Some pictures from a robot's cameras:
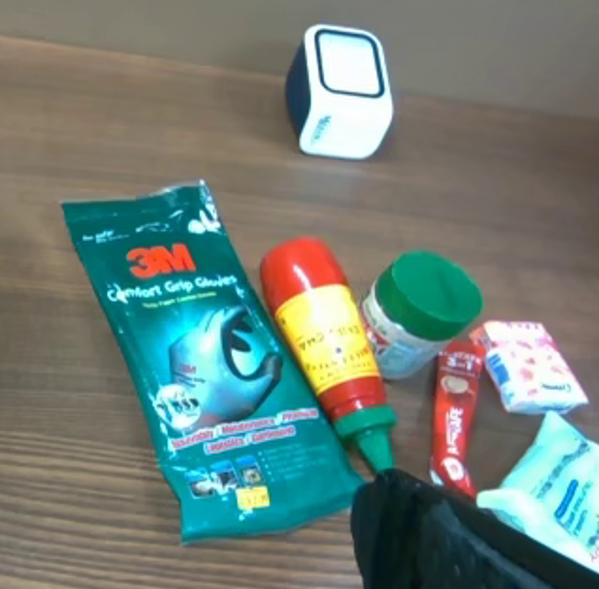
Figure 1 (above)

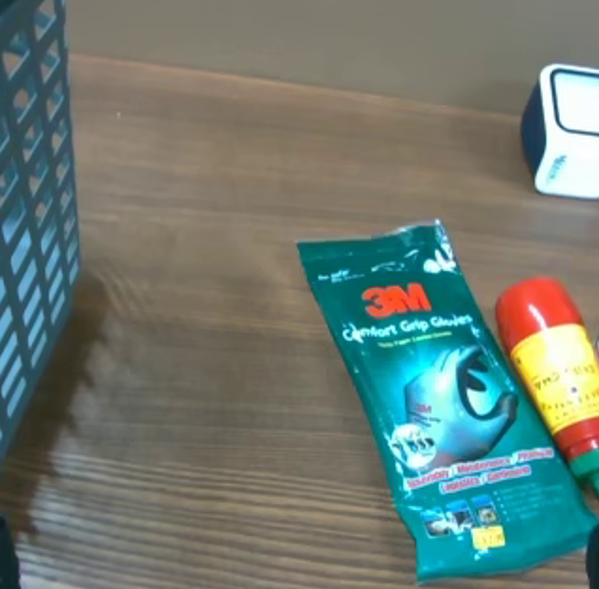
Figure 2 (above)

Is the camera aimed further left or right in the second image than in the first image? left
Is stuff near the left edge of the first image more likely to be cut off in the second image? no
